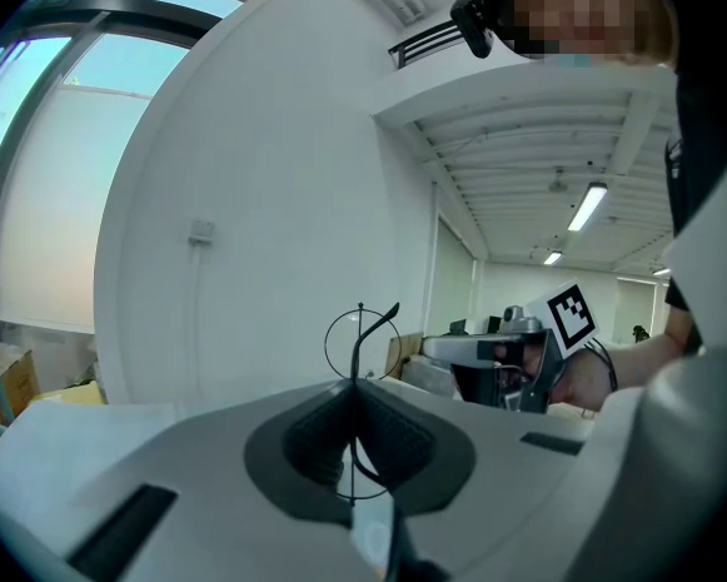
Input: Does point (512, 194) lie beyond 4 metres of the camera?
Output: No.
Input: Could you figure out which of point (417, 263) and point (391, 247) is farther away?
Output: Point (417, 263) is more distant.
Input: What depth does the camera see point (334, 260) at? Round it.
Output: Looks like 1.0 metres.
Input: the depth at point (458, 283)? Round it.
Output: I'd estimate 3.4 metres.
